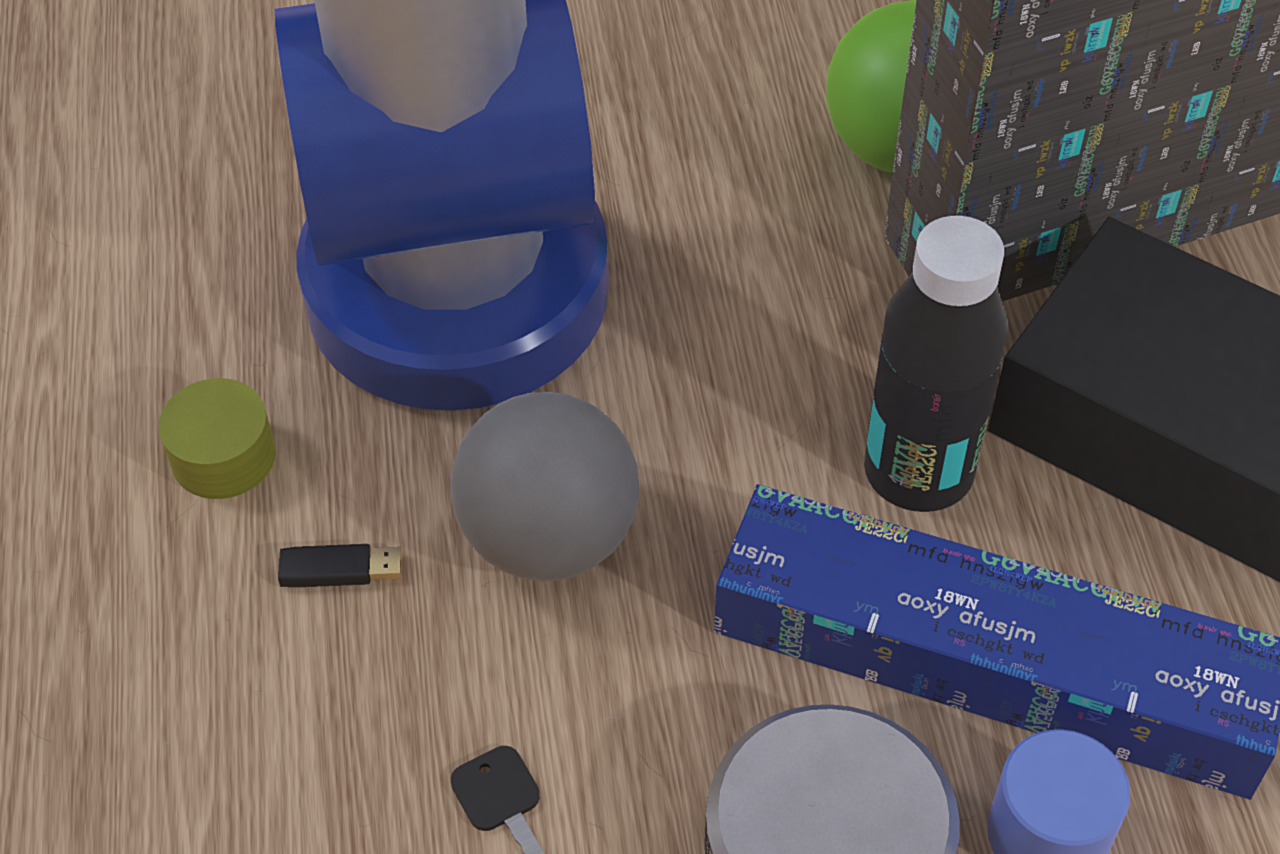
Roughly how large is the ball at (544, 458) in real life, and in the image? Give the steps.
Physical size ≈ 6.9 cm
Edges: (544, 392), (544, 580)
Apparent size = 580 - 392 = 188 px
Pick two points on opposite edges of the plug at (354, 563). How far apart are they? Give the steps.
Physical size ≈ 4.6 cm
Edges: (279, 567), (401, 562)
Apparent size = √((401 - 279)² + (567 - 562)²) = 122 px
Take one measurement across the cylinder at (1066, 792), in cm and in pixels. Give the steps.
Physical size ≈ 4.4 cm
Edges: (996, 792), (1129, 792)
Apparent size = 1129 - 996 = 133 px
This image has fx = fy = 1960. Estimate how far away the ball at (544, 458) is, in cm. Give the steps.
Depth = focal length × physical size / apparent size = 1960 × 6.9 / 188 = 71.9 cm
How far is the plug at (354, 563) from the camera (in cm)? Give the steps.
Depth = focal length × physical size / apparent size = 1960 × 4.6 / 122 = 73.9 cm
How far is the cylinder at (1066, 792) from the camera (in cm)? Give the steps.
Depth = focal length × physical size / apparent size = 1960 × 4.4 / 133 = 64.8 cm
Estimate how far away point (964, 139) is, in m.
0.739
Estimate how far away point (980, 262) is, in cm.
67.0
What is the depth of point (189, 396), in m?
0.772
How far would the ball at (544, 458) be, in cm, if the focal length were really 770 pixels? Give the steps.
Depth = focal length × physical size / apparent size = 770 × 6.9 / 188 = 28.3 cm
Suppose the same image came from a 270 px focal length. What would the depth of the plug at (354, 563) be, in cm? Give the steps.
Depth = focal length × physical size / apparent size = 270 × 4.6 / 122 = 10.2 cm
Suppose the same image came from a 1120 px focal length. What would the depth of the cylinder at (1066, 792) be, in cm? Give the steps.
Depth = focal length × physical size / apparent size = 1120 × 4.4 / 133 = 37.1 cm
